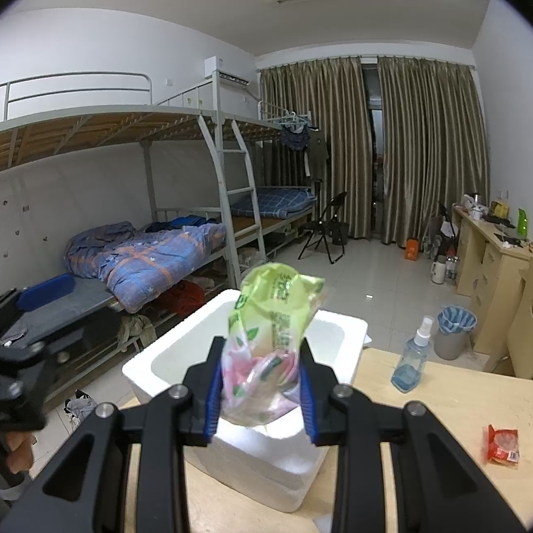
Distance between the wooden table at (443, 410) and the white foam box at (259, 459) please
321 mm

How far away from the viewer does the wooden table at (443, 410) sit?
261 mm

Between the green-and-pink plastic packet at (271, 348) and the white foam box at (259, 459), which is further from where the shot was taken?
the white foam box

How much jaw opening does the green-and-pink plastic packet at (271, 348) require?
30 mm

